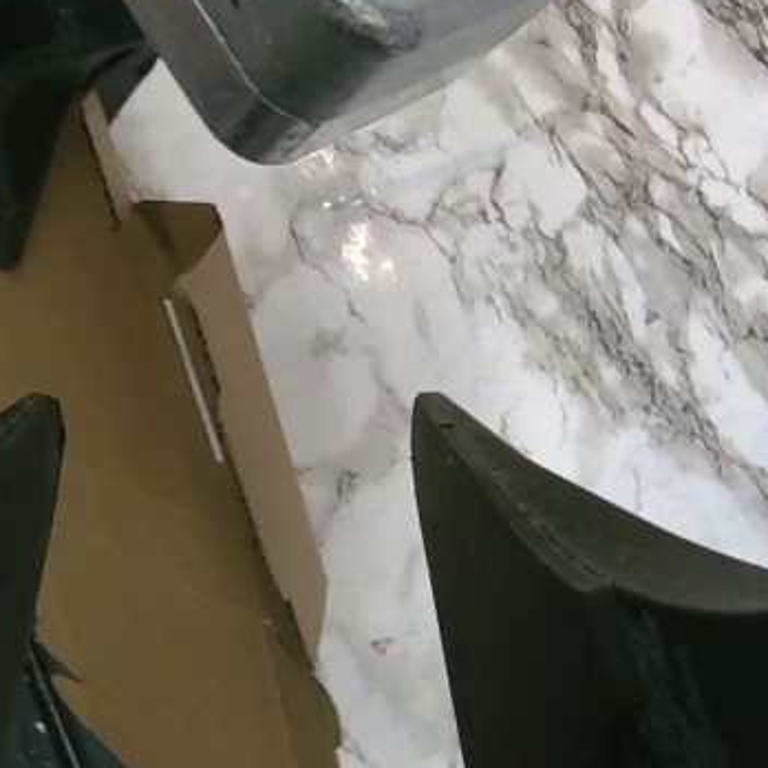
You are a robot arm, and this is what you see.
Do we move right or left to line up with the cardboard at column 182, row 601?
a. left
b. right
a.

